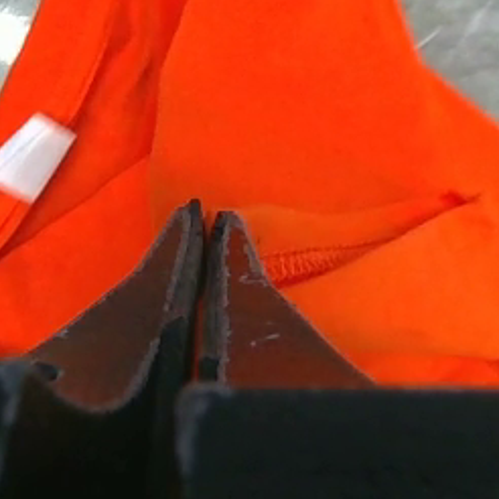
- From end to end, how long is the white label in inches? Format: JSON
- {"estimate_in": 1.1}
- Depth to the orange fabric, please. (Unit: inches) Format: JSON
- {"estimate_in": 10.5}
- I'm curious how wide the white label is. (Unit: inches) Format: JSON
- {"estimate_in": 0.7}
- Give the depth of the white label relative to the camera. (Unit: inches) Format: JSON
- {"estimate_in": 10.2}
